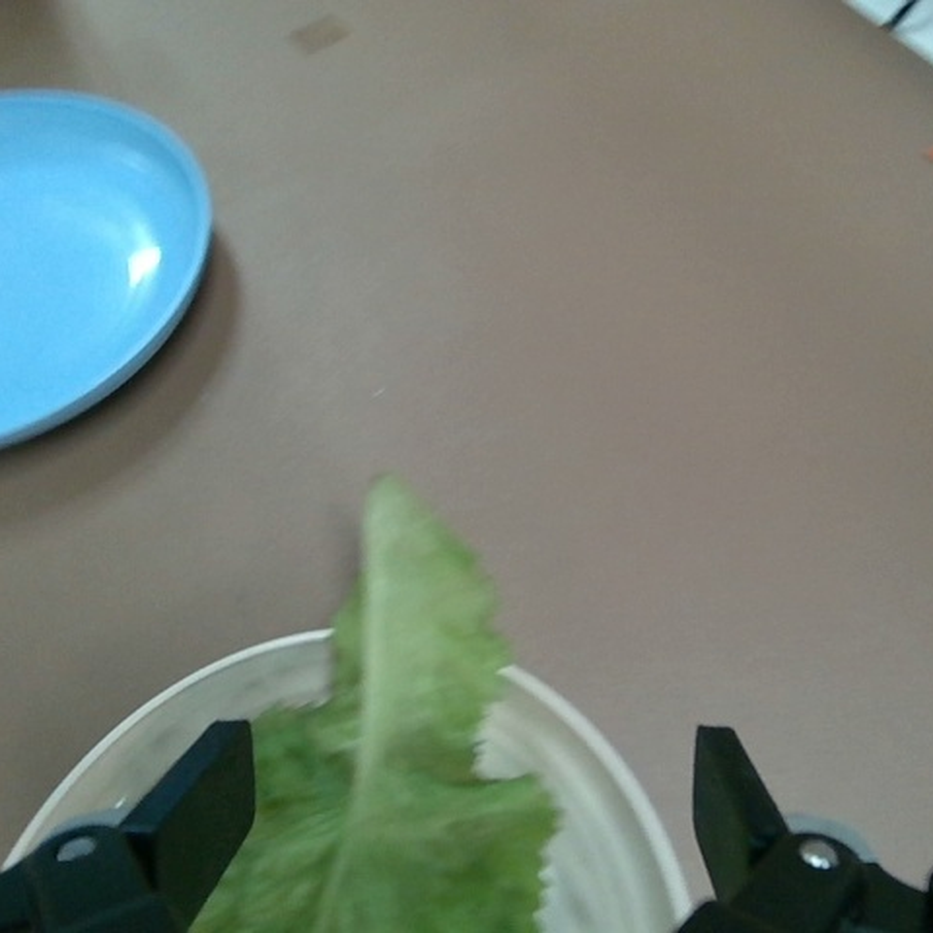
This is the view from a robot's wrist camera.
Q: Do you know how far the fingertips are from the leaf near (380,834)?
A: ~0.035 m.
